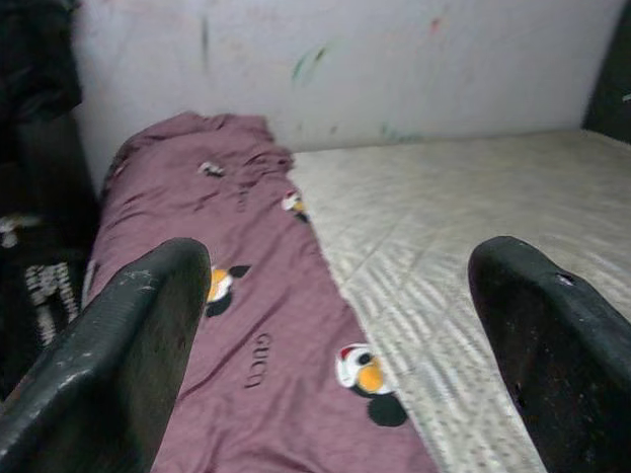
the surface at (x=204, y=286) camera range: 10 centimetres
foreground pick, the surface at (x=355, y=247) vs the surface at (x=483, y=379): the surface at (x=483, y=379)
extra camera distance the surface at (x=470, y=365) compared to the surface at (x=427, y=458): 13 centimetres
